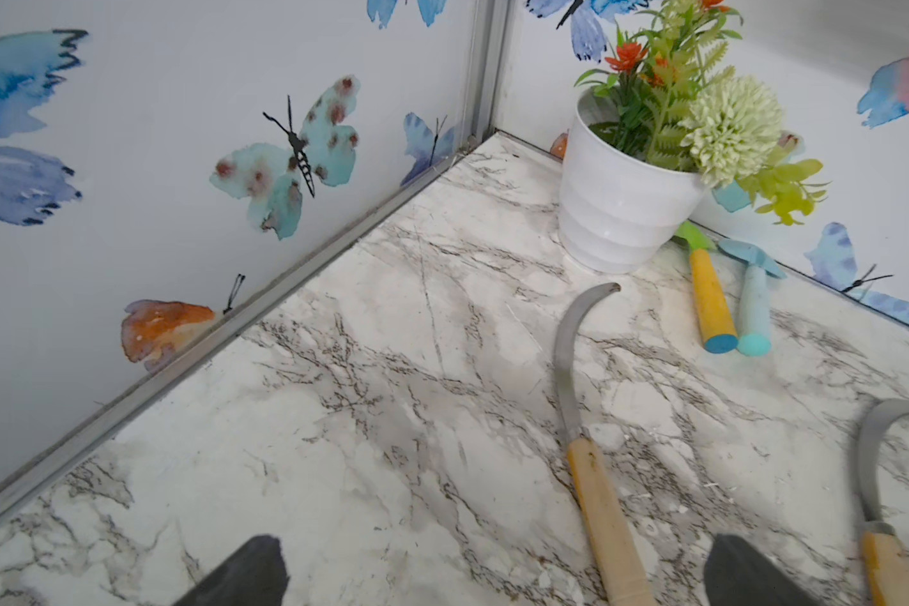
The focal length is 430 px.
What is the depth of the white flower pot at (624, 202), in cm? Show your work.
True size ≈ 10.5 cm
Opposite edges: (564, 160), (666, 240)
Size in pixels = √((666 - 564)² + (240 - 160)²) = 130 px
Distance = focal length · true size / size in pixels = 430 · 10.5 / 130 = 34.7 cm
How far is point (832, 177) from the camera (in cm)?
43.3
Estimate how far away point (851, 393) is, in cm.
35.8
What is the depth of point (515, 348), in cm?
33.2
